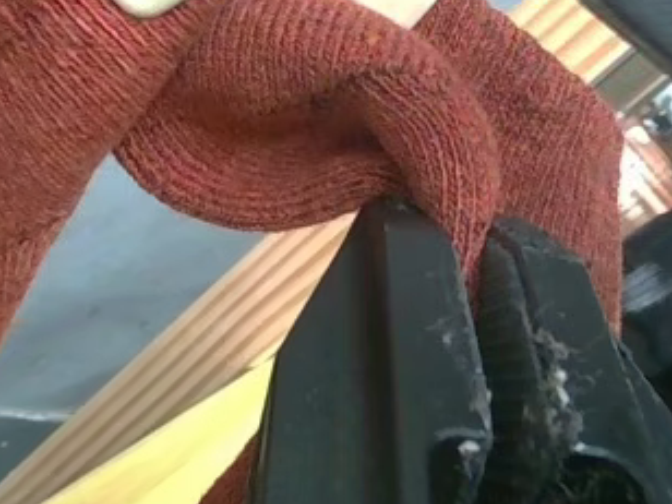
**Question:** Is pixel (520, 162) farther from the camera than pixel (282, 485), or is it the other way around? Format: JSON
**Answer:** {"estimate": "pixel (520, 162)"}

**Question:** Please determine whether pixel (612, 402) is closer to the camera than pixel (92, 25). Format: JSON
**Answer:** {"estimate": true}

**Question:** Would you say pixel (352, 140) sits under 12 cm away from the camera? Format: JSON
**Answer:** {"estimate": true}

